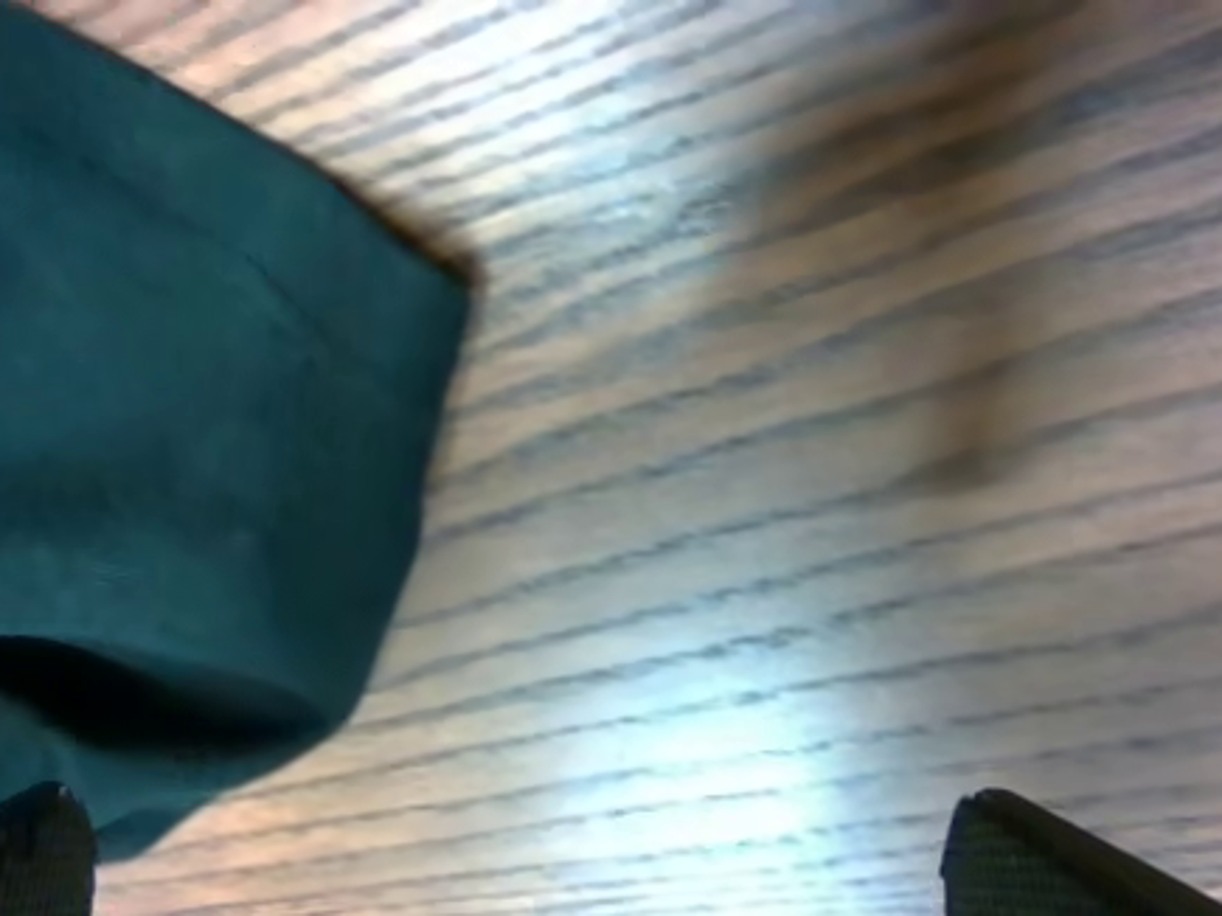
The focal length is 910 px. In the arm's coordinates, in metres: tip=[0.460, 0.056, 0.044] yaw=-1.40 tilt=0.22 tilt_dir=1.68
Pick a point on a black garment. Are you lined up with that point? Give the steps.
Black garment: pixel (40, 349)
Going straight down, the gripper lands at: (588, 603)
Gap right in the picture ~ -0.081 m
Gap up in the picture ~ 0.036 m
Picture right, in the arm's axes = (cos(yaw), sin(yaw)) = (cos(-1.40), sin(-1.40)) = (0.170, -0.985)
Picture up, in the arm's axes = (-sin(yaw), cos(yaw)) = (0.985, 0.170)
Move = gap right * picture right + gap up * picture up = -0.081 * (0.170, -0.985) + 0.036 * (0.985, 0.170) = (0.022, 0.086) m
Target = tip + move = (0.460, 0.056) + (0.022, 0.086) = (0.482, 0.142) m
Length of the move = sqrt(0.022**2 + 0.086**2) = 0.089 m
Lined up (within 0.02 m)? 0.089 >= 0.02, so no
